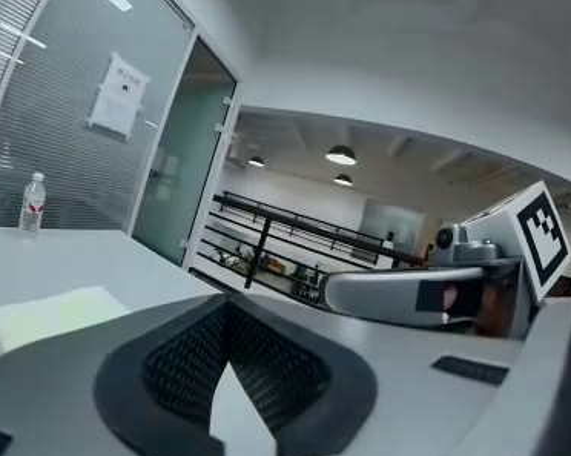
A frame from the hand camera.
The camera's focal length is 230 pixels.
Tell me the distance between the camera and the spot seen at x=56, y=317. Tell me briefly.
Maybe 0.26 metres.
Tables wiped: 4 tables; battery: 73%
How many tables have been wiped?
4 tables
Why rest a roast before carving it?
Resting lets the juices settle back into the meat, so less runs out when it's cut.
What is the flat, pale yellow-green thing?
A sheet, probably paper
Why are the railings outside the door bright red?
They aren't red; they're black.
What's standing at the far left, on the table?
A plastic bottle
